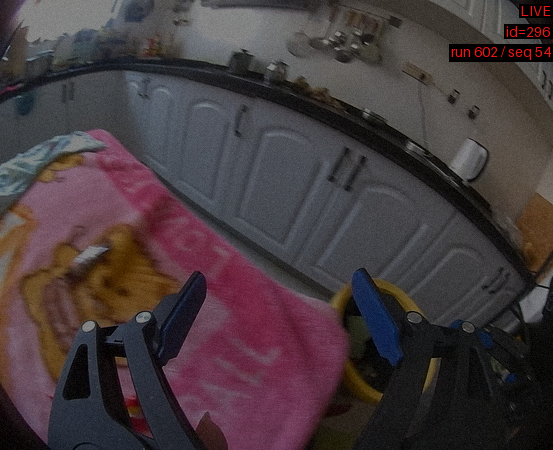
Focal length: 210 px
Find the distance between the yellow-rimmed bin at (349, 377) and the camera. About 22.3 centimeters
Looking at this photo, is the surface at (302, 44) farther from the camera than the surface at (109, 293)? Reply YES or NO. YES
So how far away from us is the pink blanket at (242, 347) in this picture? About 19.0 centimeters
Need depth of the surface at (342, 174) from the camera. About 64.7 centimeters
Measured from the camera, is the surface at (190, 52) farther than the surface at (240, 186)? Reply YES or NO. YES
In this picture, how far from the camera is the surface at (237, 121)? About 73.5 centimeters
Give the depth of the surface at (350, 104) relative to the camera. About 98.3 centimeters
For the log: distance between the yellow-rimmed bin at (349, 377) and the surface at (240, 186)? About 77.7 centimeters
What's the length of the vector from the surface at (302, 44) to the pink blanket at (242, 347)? About 135.2 centimeters
